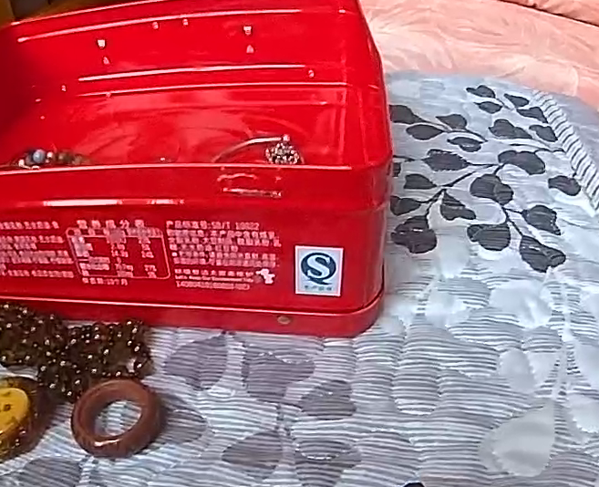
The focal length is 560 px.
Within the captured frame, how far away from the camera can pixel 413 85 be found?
0.376 m

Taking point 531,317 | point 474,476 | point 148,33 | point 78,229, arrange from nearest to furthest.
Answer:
point 474,476 → point 78,229 → point 531,317 → point 148,33

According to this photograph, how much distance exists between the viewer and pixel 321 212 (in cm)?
16.6

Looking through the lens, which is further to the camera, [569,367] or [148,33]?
[148,33]

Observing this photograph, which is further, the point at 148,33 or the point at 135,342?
the point at 148,33

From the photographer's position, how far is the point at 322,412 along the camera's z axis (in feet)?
0.563

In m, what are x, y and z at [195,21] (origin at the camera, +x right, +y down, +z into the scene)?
(-0.062, -0.150, 0.350)

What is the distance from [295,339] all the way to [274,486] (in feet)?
0.194

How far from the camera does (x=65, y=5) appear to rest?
5.895 ft

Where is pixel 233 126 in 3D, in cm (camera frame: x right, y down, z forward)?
(-3.7, -7.0, 33.0)

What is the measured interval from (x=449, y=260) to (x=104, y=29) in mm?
275

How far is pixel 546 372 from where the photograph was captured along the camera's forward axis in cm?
18.5

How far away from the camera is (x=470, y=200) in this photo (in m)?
0.269

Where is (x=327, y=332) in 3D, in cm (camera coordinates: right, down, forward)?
(1.0, 3.1, 19.6)

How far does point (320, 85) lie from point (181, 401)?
25.8 cm

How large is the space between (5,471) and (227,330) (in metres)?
0.093

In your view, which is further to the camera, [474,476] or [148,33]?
[148,33]

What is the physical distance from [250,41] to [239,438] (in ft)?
0.900

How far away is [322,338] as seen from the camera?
19.9 cm

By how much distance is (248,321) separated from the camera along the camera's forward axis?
197 mm

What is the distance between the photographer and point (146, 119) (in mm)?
344

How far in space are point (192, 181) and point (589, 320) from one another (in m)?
0.161

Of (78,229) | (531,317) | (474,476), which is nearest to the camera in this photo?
(474,476)
